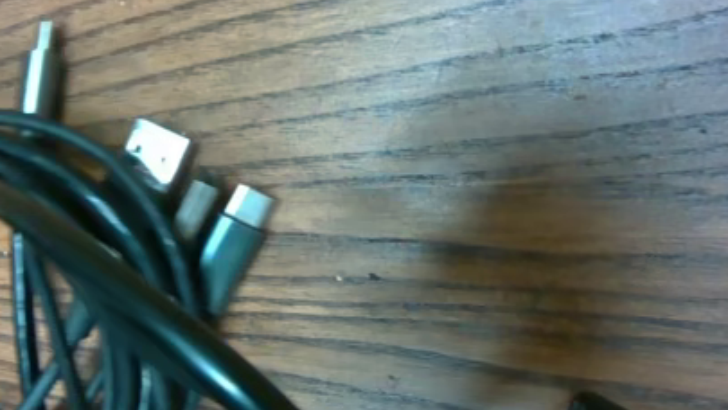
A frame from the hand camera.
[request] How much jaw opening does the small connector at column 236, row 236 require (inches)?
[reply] 0.4
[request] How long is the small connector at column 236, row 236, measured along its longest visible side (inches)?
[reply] 1.0
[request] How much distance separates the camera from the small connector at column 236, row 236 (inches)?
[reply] 4.8
